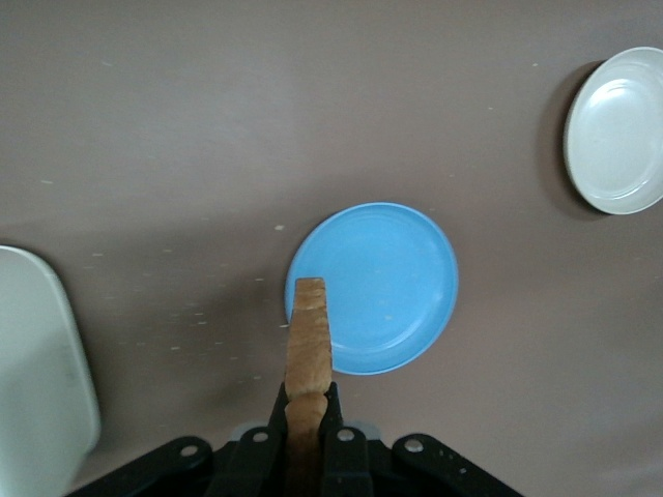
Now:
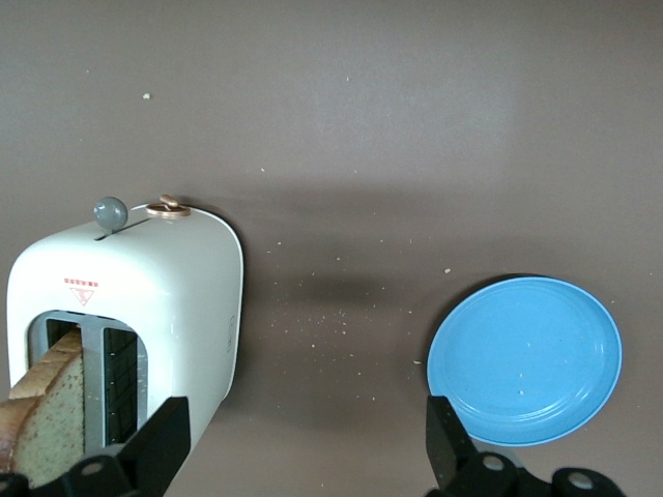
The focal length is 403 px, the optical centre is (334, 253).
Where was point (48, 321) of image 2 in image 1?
out of view
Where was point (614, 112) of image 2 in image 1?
[371, 42]
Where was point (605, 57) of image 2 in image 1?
out of view
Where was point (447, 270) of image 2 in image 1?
[279, 227]
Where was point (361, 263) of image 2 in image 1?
[192, 247]
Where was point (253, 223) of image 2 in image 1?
[57, 241]
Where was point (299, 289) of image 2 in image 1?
[137, 294]
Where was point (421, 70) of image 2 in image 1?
[181, 38]
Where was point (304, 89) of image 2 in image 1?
[61, 82]
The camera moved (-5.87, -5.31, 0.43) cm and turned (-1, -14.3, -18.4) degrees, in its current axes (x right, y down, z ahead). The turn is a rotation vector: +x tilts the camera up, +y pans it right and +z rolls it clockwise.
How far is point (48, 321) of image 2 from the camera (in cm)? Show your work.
Match in image 1: out of view, so can't triangulate
Depth by eye ≈ 28.5 cm
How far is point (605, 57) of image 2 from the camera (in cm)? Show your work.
Match in image 1: out of view, so can't triangulate
Depth by eye ≈ 36.0 cm
